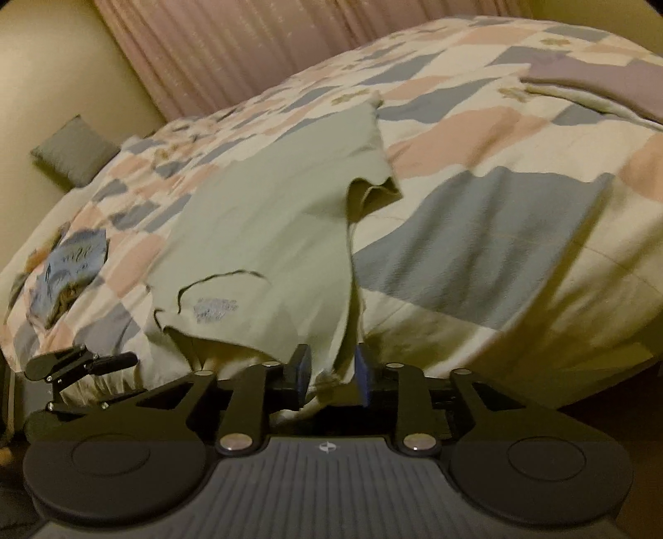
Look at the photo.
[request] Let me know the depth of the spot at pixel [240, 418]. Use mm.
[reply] 64 millimeters.
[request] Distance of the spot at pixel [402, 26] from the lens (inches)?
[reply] 54.9 inches.
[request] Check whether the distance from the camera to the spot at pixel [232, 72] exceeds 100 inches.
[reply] No.
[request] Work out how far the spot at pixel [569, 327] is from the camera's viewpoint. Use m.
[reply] 0.159 meters.
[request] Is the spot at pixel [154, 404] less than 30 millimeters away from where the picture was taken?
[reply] No.
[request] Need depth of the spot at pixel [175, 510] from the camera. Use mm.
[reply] 35 millimeters.
